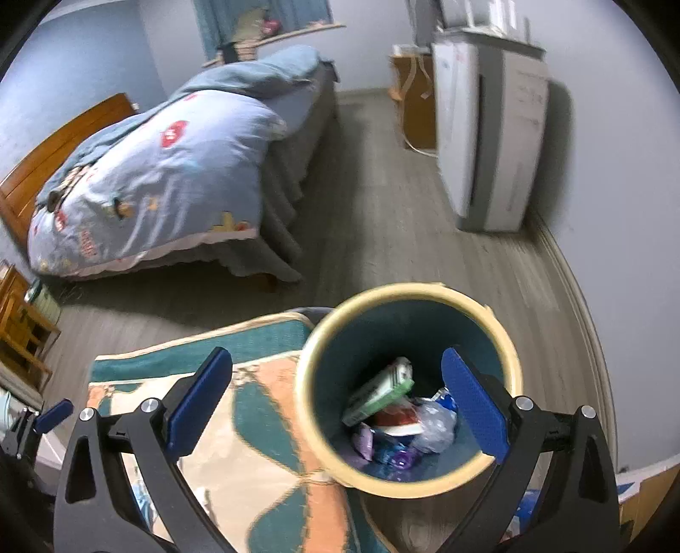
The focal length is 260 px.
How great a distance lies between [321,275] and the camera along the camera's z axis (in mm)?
737

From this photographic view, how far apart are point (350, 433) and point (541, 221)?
0.789 metres

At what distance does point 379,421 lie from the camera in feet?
1.257

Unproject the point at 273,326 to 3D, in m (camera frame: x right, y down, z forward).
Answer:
(-0.090, 0.068, 0.365)

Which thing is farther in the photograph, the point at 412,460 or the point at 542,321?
the point at 542,321

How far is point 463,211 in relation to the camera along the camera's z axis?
2.330 feet

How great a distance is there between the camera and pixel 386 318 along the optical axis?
1.165ft

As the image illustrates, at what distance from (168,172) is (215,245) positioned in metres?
0.203

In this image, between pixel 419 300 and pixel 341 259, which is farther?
pixel 341 259

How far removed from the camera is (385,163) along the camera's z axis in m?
1.115

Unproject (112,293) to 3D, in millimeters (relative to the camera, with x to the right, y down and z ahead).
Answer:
(-1048, 70, 889)

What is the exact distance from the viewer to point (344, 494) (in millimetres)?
217

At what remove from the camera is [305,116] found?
2.464ft

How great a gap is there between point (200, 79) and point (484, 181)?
0.851 metres

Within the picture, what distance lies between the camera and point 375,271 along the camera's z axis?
711mm

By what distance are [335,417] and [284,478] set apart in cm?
12.7

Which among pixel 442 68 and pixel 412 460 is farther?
pixel 442 68

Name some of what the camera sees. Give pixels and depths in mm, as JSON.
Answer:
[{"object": "bin", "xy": [306, 383], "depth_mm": 276}, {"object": "green carton", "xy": [378, 391], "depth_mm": 378}]
